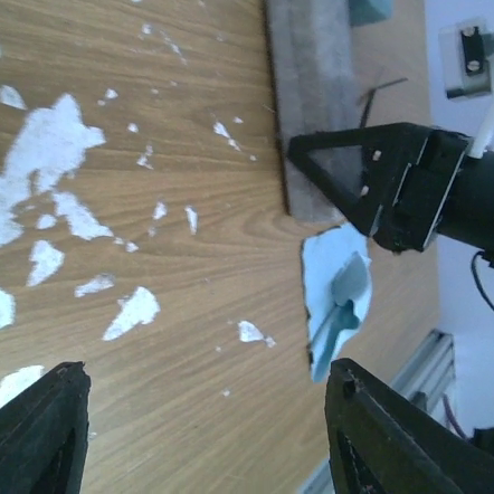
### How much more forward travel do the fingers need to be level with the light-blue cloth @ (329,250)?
25.1 centimetres.

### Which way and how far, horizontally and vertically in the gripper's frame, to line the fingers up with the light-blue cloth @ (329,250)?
10.3 centimetres to the right and 10.0 centimetres down.

